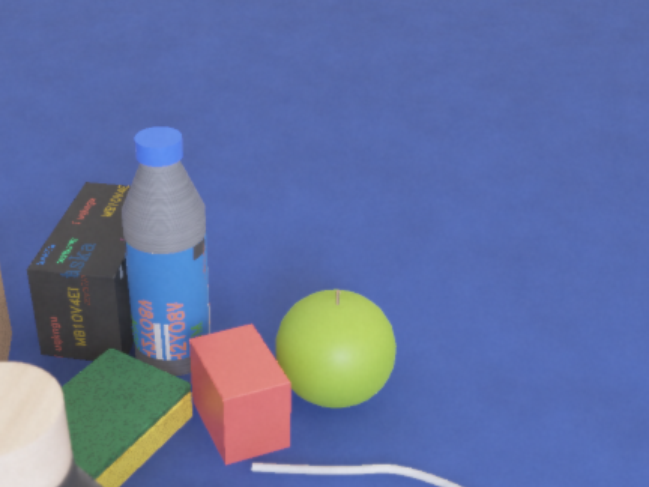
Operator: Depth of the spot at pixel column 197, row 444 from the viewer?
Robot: ~24.6 inches
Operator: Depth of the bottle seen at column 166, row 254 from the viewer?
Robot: ~24.6 inches
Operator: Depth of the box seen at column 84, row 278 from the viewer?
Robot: ~25.6 inches
